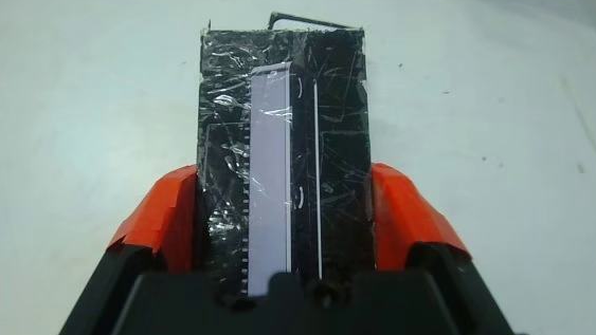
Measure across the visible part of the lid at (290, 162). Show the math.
Actual size ~ 6.2 cm
Edges: (197, 163), (370, 162)
Apparent size = sqrt((370 - 197)**2 + (163 - 162)**2) = 173 px
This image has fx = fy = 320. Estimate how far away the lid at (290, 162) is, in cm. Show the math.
Depth = focal length * actual size / apparent size = 320 * 6.2 / 173 = 11.5 cm
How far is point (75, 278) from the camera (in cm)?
11.9
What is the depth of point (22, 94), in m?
0.153
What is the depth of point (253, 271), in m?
0.104
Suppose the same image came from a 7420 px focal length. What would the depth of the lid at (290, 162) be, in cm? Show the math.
Depth = focal length * actual size / apparent size = 7420 * 6.2 / 173 = 265.9 cm
